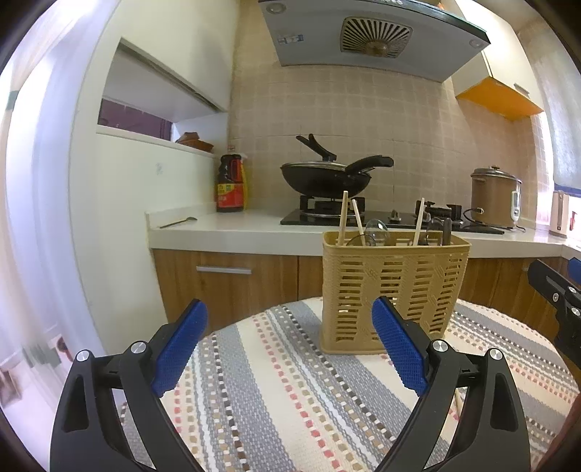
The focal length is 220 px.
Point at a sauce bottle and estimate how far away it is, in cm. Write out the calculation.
Pixel: (230, 189)
Opposite edges: (215, 183), (246, 183)
Span in pixels = 246 - 215 = 31 px
Real span ≈ 12.7 cm
Distance = focal length × real span / span in pixels = 220 × 12.7 / 31 = 90.1 cm
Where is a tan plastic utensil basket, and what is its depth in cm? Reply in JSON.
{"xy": [393, 289], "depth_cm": 22.2}
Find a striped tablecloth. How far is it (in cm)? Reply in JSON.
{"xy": [276, 391], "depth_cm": 19.8}
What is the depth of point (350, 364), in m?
0.23
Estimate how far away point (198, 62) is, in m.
0.60
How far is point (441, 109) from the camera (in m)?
0.83
